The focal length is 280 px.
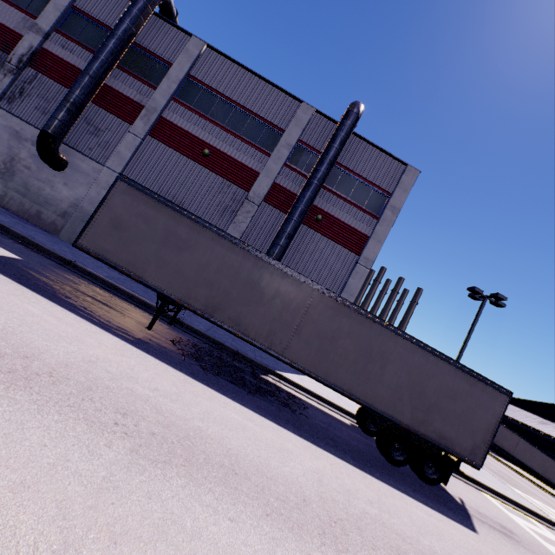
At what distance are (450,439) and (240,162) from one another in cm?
1701

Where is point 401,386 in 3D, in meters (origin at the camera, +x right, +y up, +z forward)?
(4.16, -3.64, 9.28)

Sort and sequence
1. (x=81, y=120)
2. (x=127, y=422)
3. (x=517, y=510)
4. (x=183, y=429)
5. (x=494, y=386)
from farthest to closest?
(x=81, y=120)
(x=517, y=510)
(x=494, y=386)
(x=183, y=429)
(x=127, y=422)

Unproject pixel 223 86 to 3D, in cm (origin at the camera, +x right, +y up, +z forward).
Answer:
(-345, 1216, 1764)

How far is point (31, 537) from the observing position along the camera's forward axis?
220 cm

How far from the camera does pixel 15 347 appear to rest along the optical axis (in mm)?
4426

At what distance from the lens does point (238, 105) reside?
17.6 metres

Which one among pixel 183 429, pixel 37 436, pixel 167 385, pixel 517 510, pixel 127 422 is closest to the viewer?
pixel 37 436

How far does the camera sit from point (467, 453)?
363 inches

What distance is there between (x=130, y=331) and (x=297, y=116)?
53.6 feet

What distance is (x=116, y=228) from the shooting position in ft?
29.9

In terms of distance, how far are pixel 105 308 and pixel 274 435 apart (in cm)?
650

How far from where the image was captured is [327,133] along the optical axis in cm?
1811

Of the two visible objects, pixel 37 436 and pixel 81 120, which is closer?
pixel 37 436

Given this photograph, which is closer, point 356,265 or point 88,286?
point 88,286

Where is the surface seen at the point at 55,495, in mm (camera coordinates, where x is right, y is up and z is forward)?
(-2073, -2040, 2596)

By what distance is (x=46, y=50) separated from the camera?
658 inches

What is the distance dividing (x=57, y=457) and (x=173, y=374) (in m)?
3.77

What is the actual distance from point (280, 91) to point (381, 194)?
9368 millimetres

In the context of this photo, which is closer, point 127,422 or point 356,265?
point 127,422

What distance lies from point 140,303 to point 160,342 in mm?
3935

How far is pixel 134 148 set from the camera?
16578 mm

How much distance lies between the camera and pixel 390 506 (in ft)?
19.9
